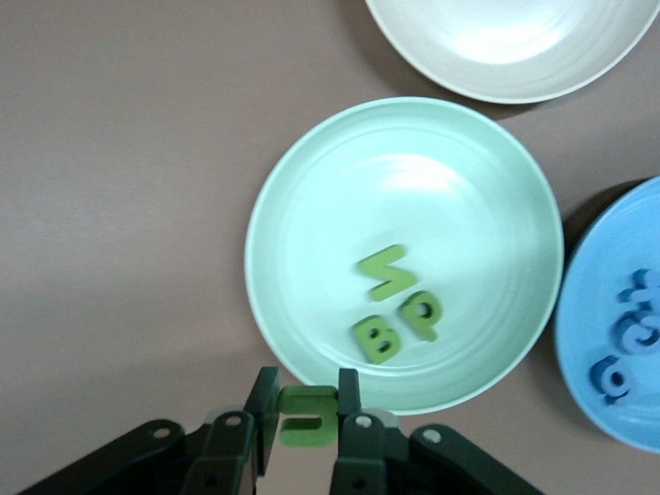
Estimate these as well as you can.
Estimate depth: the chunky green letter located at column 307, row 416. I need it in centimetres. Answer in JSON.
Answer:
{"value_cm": 15.1}
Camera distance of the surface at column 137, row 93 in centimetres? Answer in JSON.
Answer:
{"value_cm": 24.9}
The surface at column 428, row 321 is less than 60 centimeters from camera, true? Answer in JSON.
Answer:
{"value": true}
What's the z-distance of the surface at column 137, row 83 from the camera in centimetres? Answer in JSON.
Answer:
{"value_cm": 24.8}
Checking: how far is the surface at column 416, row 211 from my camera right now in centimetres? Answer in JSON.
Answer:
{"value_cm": 26.5}
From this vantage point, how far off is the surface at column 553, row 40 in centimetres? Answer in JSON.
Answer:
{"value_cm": 25.7}
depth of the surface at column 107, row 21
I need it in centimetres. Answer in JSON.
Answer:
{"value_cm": 24.3}
